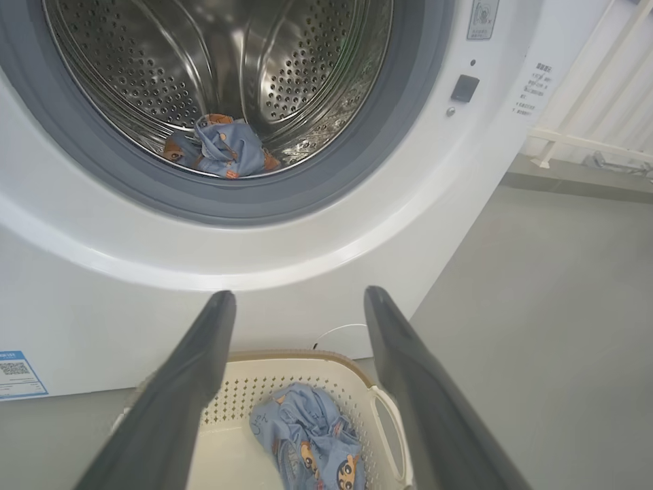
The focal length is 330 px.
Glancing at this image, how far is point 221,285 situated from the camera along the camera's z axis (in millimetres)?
362

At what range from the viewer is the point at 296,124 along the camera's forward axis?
645mm

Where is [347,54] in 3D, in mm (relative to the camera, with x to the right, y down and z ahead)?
(37, -343, 608)

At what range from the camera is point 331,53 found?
1.988 ft

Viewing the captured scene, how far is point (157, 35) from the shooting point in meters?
0.51

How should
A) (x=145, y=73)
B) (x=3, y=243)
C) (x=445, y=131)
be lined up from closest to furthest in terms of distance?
(x=3, y=243) < (x=445, y=131) < (x=145, y=73)

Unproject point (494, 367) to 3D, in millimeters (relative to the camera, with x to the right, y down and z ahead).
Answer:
(342, 250, 674)

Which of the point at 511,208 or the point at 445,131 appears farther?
the point at 511,208

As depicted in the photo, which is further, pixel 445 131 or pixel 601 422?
pixel 601 422

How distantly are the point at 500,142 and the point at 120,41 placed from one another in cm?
56.1

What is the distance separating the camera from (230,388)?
0.42 metres

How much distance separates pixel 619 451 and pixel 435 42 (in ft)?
2.53

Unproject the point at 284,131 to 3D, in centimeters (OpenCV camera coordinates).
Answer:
(-8.1, -22.1, 64.8)

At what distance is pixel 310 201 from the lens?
1.136 ft

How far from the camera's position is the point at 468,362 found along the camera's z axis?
66.8 cm

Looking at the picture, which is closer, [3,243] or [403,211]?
[3,243]

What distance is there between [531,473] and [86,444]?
65.3 cm

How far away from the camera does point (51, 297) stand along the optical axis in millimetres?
298

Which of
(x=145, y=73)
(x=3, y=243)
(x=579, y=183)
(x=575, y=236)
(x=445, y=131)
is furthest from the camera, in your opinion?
(x=579, y=183)

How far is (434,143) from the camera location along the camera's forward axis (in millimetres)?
350

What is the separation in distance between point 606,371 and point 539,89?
74.2cm

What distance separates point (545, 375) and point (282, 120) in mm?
748

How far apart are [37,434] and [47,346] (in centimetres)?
15.8
